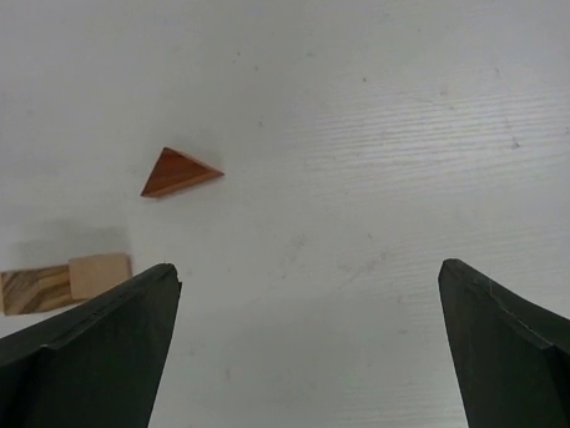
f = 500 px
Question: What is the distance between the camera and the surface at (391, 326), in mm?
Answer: 369

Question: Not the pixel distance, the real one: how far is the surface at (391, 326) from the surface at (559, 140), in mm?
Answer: 187

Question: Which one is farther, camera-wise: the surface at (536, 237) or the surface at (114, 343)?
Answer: surface at (536, 237)

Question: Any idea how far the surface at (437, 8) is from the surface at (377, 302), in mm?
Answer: 228

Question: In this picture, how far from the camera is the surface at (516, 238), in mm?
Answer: 352

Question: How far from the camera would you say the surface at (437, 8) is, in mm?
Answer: 363

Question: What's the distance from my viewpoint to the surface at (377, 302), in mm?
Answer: 370

